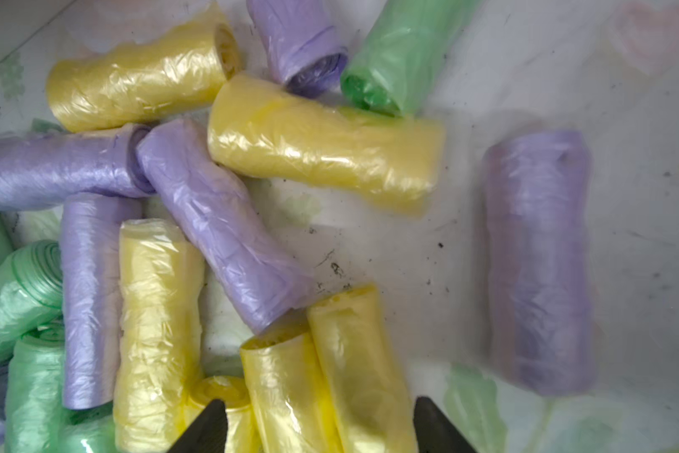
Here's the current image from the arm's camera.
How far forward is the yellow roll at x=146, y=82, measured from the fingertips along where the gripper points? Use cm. 9 cm
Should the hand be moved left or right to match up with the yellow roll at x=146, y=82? Left
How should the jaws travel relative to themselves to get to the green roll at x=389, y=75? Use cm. 3 cm to the right, 10 cm up, 7 cm forward
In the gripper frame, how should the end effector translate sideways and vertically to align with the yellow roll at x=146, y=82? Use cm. 9 cm to the left, 9 cm up
